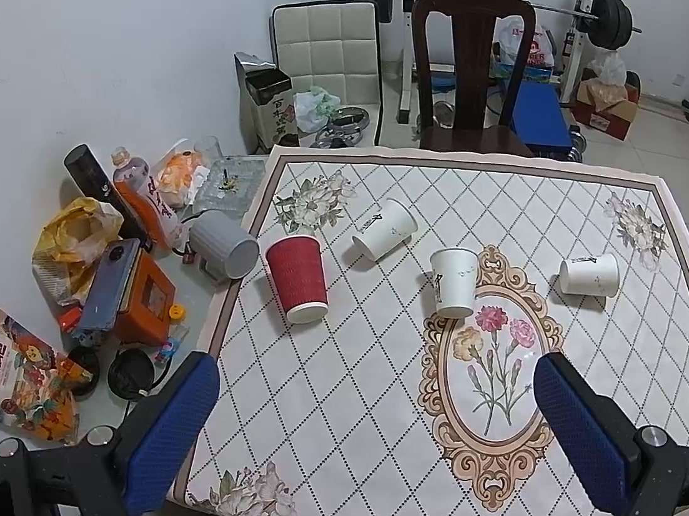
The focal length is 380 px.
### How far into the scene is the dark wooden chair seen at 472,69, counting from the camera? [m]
It's roughly 1.178 meters from the lens.

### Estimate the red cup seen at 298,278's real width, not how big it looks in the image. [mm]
roughly 77 millimeters

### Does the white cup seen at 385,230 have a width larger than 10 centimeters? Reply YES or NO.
NO

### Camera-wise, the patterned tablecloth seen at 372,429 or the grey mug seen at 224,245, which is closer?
The patterned tablecloth.

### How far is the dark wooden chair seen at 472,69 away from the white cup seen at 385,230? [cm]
Just about 88.1 centimeters.

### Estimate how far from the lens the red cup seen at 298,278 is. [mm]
About 524 millimeters from the camera.

